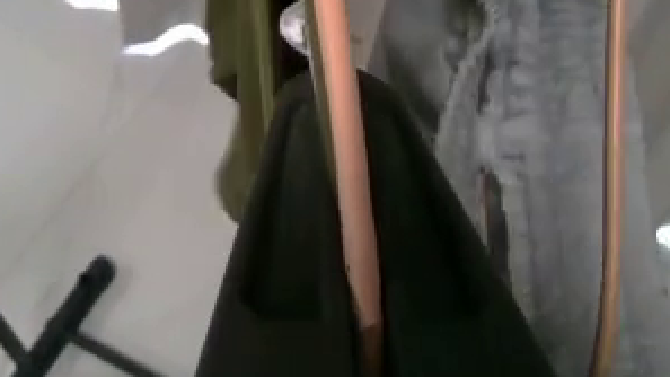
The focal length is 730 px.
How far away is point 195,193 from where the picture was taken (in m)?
1.298

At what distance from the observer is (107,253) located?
1215 mm

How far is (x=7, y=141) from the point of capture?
130.8 cm

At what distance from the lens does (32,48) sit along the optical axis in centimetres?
143.2

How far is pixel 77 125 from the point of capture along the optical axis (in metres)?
1.343

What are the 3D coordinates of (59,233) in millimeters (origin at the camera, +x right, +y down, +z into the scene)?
(-473, 76, 1226)

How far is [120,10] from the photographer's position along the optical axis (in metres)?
1.363

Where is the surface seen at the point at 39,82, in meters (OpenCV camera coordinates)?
(-0.588, -0.211, 1.388)

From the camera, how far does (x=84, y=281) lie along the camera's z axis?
1.153 metres

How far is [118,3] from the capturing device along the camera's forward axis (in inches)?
52.95

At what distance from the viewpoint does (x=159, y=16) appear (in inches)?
55.43

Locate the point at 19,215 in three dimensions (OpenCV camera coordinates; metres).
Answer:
(-0.551, 0.047, 1.235)
